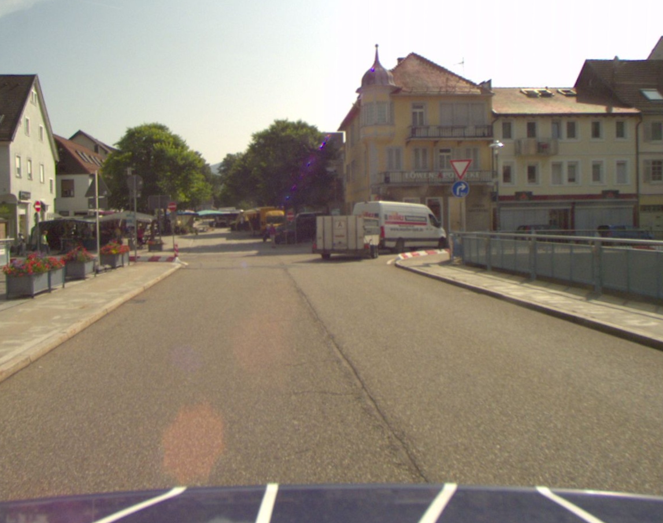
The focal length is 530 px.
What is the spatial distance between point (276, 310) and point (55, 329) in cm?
378

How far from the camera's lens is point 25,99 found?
34.9 metres

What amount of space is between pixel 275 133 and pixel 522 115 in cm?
1823

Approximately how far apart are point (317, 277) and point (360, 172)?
28.3 m

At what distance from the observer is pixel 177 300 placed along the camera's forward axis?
10974 millimetres

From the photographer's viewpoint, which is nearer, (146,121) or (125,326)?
(125,326)

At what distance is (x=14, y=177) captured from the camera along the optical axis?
32.7 meters

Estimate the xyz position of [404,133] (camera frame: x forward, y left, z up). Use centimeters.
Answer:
(3710, -491, 908)

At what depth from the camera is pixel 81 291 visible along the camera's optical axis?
11.8 metres

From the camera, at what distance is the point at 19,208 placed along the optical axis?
33851mm

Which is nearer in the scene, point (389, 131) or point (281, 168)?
point (389, 131)

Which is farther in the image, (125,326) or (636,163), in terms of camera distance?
(636,163)

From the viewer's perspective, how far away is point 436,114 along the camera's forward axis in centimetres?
3742

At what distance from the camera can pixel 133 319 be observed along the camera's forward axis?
896 centimetres

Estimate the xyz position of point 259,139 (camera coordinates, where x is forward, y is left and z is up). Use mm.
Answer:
(43400, 6296, 10316)

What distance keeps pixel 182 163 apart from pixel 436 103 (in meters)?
19.2

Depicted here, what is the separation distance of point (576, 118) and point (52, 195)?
4146cm

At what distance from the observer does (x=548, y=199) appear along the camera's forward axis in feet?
130

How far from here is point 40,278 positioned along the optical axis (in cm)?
996

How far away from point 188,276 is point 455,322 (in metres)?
9.59

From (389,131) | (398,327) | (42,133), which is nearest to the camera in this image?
(398,327)

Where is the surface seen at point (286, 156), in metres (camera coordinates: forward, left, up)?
(39.96, 3.63, 8.15)

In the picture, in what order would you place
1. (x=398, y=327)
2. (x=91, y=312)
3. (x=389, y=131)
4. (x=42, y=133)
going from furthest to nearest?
(x=42, y=133)
(x=389, y=131)
(x=91, y=312)
(x=398, y=327)
